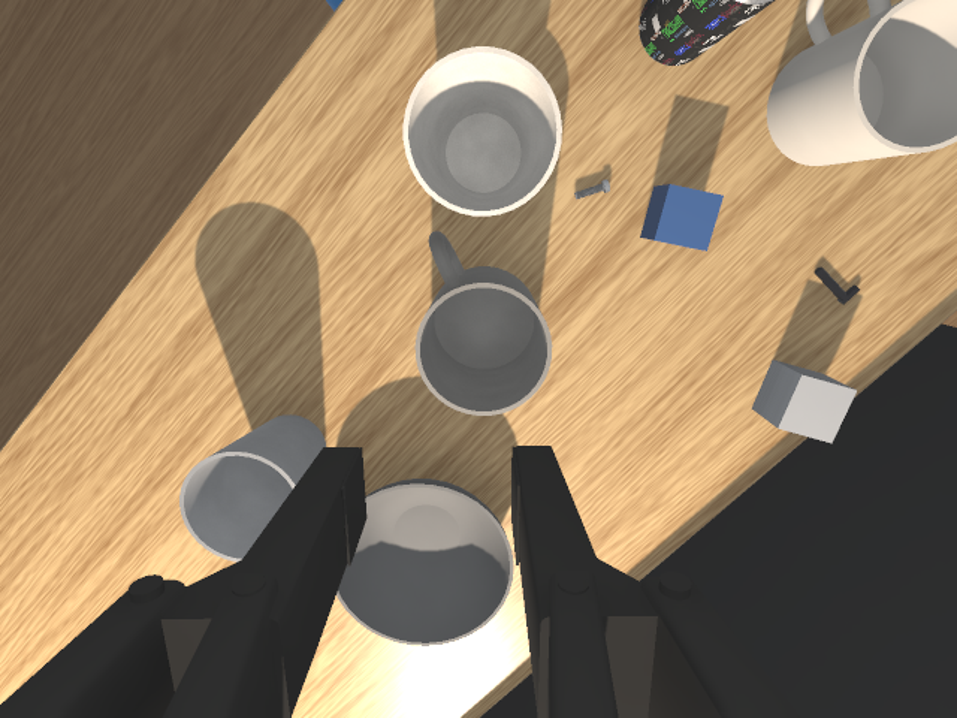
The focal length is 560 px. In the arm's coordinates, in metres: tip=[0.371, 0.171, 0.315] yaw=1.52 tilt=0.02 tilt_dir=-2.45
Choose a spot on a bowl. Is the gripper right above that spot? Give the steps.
Bowl: at (426, 564)
Spot straight below the gripper: (471, 294)
Error right in the picture ≈ -0.044 m
Error up in the picture ≈ -0.247 m
Picture right, in the arm's axes = (cos(yaw), sin(yaw)) = (cos(1.52), sin(1.52)) = (0.051, 0.999)
Picture up, in the arm's axes = (-sin(yaw), cos(yaw)) = (-0.999, 0.051)
Move = error right · picture right + error up · picture up = -0.044 · (0.051, 0.999) + (-0.247) · (-0.999, 0.051) = (0.245, -0.057) m
New position = tip + move = (0.371, 0.171) + (0.245, -0.057) = (0.616, 0.114) m
Distance to move = √(0.245² + (-0.057)²) = 0.252 m
Lined up (within 0.02 m)? 0.252 ≥ 0.02, so no
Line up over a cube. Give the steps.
Cube: at (803, 401)
Spot straight below the gripper: (471, 294)
Error right in the picture ≈ 0.251 m
Error up in the picture ≈ -0.076 m
Picture right, in the arm's axes = (cos(yaw), sin(yaw)) = (cos(1.52), sin(1.52)) = (0.051, 0.999)
Picture up, in the arm's axes = (-sin(yaw), cos(yaw)) = (-0.999, 0.051)
Move = error right · picture right + error up · picture up = 0.251 · (0.051, 0.999) + (-0.076) · (-0.999, 0.051) = (0.089, 0.247) m
New position = tip + move = (0.371, 0.171) + (0.089, 0.247) = (0.460, 0.418) m
Distance to move = √(0.089² + 0.247²) = 0.263 m
Lined up already (within 0.02 m)? 0.263 ≥ 0.02, so no
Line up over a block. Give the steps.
Block: at (681, 216)
Spot straight below the gripper: (471, 294)
Error right in the picture ≈ 0.149 m
Error up in the picture ≈ 0.060 m
Picture right, in the arm's axes = (cos(yaw), sin(yaw)) = (cos(1.52), sin(1.52)) = (0.051, 0.999)
Picture up, in the arm's axes = (-sin(yaw), cos(yaw)) = (-0.999, 0.051)
Move = error right · picture right + error up · picture up = 0.149 · (0.051, 0.999) + 0.060 · (-0.999, 0.051) = (-0.052, 0.152) m
New position = tip + move = (0.371, 0.171) + (-0.052, 0.152) = (0.319, 0.323) m
Distance to move = √((-0.052)² + 0.152²) = 0.161 m
Lined up already (within 0.02 m)? 0.161 ≥ 0.02, so no
